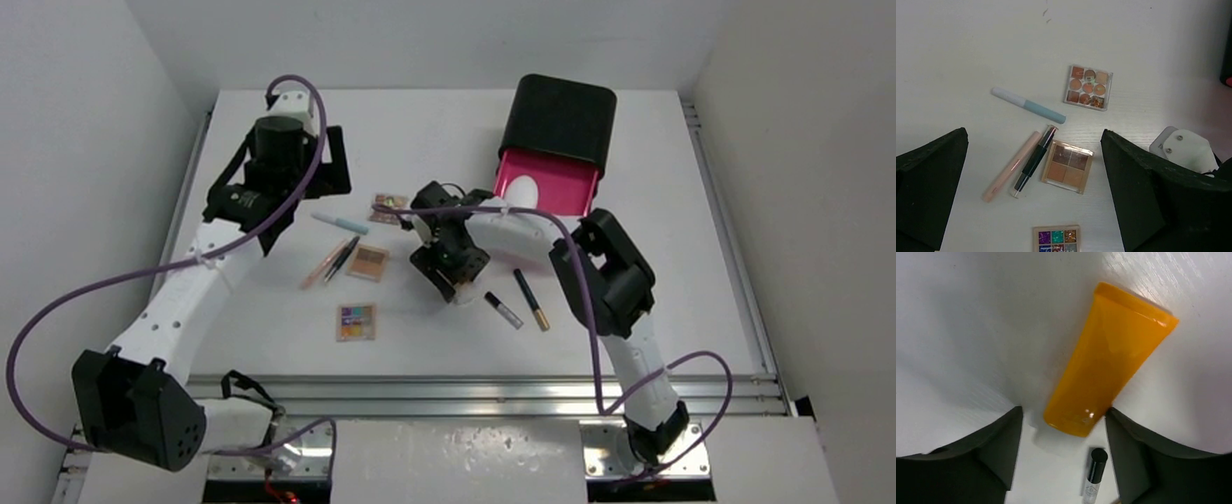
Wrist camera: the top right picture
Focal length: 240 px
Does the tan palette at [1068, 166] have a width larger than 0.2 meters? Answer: No.
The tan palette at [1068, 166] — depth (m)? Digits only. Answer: 0.376
